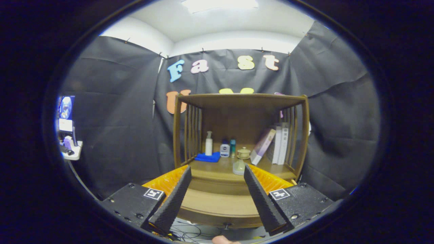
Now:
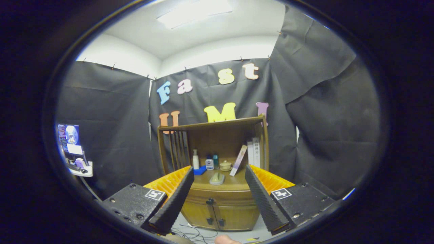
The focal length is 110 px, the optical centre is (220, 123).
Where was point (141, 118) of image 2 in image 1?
[146, 94]
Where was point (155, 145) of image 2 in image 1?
[157, 126]
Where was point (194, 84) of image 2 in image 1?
[211, 65]
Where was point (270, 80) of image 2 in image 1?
[288, 74]
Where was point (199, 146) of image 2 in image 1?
[214, 129]
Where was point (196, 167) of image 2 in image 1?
[208, 153]
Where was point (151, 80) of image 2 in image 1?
[162, 57]
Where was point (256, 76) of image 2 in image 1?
[276, 67]
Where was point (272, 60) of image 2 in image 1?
[293, 56]
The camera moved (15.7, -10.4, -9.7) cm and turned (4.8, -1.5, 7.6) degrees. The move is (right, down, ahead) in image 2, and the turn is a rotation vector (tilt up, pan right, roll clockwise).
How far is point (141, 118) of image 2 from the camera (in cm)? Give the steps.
In image 1: (146, 94)
Lens distortion: too large to triangulate
Estimated depth ≈ 115.1 cm
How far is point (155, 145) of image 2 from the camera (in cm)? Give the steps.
In image 1: (157, 126)
Lens distortion: too large to triangulate
Estimated depth ≈ 122.5 cm
